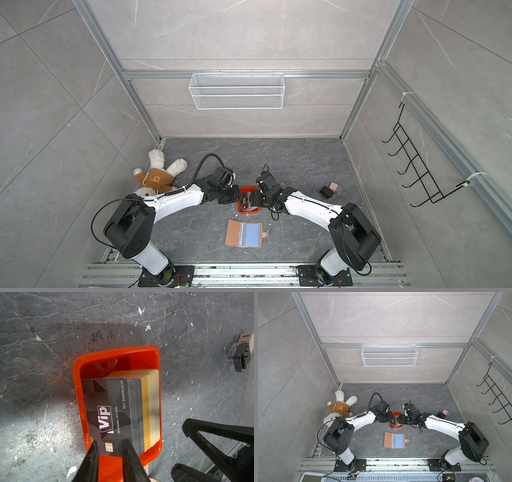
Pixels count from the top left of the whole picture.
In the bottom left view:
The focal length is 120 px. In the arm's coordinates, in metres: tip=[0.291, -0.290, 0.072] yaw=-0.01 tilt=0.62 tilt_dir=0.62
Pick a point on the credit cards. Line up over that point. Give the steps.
Credit cards: pixel (107, 407)
Where the gripper would land: (88, 423)
Offset right in the picture: about 0.016 m
Offset up in the picture: about 0.018 m
Picture right, in the arm's axes = (cos(yaw), sin(yaw)) = (cos(-0.01), sin(-0.01)) = (1.000, -0.010)
Picture up, in the arm's axes = (-sin(yaw), cos(yaw)) = (0.010, 1.000)
Move = offset right * picture right + offset up * picture up = 0.016 * (1.000, -0.010) + 0.018 * (0.010, 1.000) = (0.016, 0.018) m
New position = tip + move = (0.291, -0.290) + (0.016, 0.018) = (0.307, -0.272) m
Length of the move = sqrt(0.016^2 + 0.018^2) = 0.024 m
Lined up already (within 0.02 m)? 0.024 >= 0.02, so no
